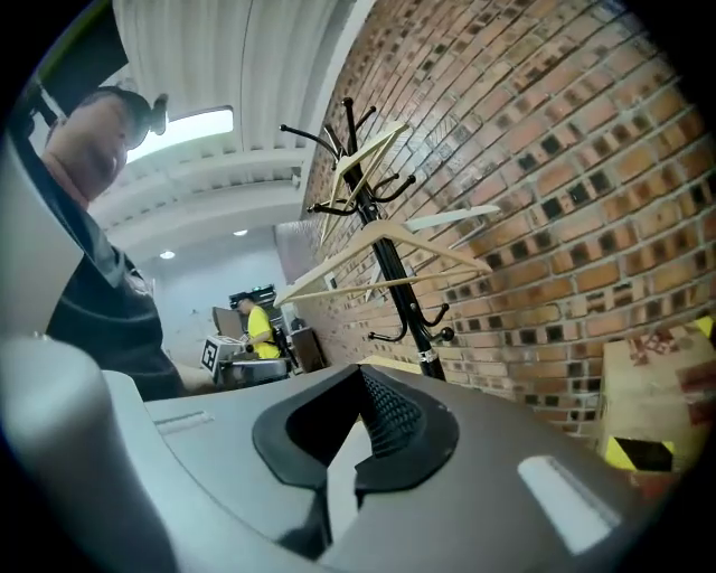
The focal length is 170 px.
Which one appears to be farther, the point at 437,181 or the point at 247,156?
the point at 247,156

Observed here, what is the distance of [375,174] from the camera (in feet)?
2.35

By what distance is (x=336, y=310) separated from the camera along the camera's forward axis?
1.70 metres

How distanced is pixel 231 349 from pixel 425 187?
0.71 m

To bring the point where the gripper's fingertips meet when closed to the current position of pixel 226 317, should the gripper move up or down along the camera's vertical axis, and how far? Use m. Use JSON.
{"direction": "down", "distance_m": 0.514}

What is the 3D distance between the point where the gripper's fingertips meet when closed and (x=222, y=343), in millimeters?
298

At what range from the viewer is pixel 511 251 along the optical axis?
0.35 m

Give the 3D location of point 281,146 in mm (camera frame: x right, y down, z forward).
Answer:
(-846, -1441, 1415)

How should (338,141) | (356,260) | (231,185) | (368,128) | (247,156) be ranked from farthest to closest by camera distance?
1. (231,185)
2. (247,156)
3. (356,260)
4. (368,128)
5. (338,141)

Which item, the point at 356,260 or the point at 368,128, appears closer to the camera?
the point at 368,128

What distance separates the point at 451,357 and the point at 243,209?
2214mm

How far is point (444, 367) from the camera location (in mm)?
659

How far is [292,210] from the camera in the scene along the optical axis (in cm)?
193.2

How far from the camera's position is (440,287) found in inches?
23.49

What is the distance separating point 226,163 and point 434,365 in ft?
7.05

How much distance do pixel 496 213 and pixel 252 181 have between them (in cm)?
232.1

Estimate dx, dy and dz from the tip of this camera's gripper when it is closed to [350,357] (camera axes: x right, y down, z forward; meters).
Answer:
(-0.103, 0.772, 1.631)

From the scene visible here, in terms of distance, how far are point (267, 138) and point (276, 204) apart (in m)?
0.72

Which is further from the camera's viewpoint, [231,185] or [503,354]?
[231,185]

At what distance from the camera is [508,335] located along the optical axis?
0.40m

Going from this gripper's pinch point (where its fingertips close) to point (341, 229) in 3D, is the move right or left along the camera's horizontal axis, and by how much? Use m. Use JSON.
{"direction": "left", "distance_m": 0.127}

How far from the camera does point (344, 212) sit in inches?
14.77

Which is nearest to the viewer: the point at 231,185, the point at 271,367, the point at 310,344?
the point at 271,367

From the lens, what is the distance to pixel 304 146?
154.1 centimetres

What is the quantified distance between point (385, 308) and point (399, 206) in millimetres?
546

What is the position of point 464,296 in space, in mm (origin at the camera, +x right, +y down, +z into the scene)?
(349, 49, 515)

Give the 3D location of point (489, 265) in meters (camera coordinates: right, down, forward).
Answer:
(0.372, -0.045, 0.420)
